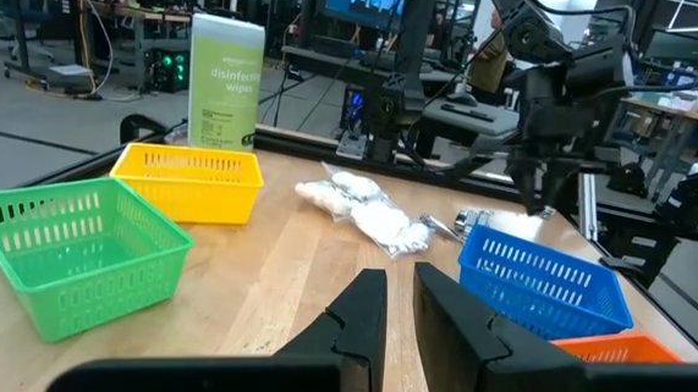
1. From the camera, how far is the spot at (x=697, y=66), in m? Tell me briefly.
The distance from the camera to the spot at (x=697, y=66) is 3.518 meters.
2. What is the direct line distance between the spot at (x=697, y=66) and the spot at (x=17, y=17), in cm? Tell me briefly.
distance from the spot at (x=697, y=66) to the spot at (x=17, y=17) is roughly 583.3 centimeters
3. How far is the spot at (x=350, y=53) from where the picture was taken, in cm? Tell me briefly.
The camera is separated from the spot at (x=350, y=53) by 126.5 centimeters.
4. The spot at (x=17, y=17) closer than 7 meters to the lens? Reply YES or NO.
YES.
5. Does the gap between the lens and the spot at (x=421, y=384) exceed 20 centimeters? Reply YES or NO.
YES.
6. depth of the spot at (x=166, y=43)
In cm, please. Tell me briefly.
The range from the camera to the spot at (x=166, y=43) is 350.8 centimeters.
